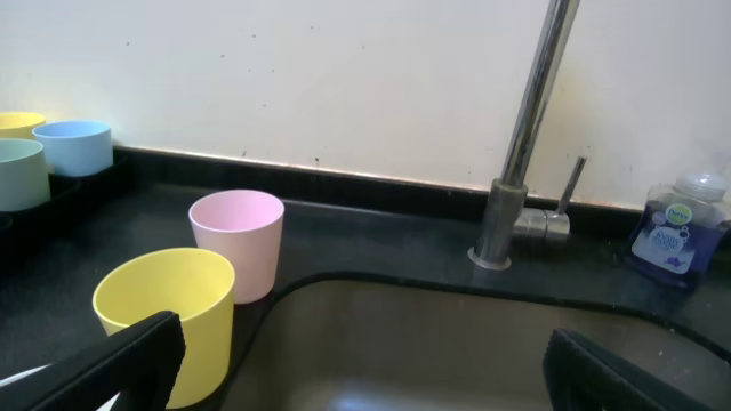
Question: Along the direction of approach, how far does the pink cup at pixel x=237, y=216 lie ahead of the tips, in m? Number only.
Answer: 0.246

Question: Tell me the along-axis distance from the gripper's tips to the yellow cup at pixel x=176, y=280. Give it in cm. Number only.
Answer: 14.2

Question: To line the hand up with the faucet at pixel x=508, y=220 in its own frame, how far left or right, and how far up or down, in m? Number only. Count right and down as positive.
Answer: 0.156, 0.132

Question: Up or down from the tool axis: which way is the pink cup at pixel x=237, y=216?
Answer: down

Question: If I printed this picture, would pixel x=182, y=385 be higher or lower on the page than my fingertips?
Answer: lower

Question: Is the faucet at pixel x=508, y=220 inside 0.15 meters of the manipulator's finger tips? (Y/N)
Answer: N

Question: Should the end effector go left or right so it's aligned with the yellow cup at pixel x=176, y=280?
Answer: left

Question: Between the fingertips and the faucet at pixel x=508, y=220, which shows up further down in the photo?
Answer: the fingertips

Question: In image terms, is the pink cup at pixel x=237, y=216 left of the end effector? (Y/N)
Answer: Y

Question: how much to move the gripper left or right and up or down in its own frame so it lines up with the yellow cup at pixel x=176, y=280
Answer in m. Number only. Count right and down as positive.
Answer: -0.139, 0.098

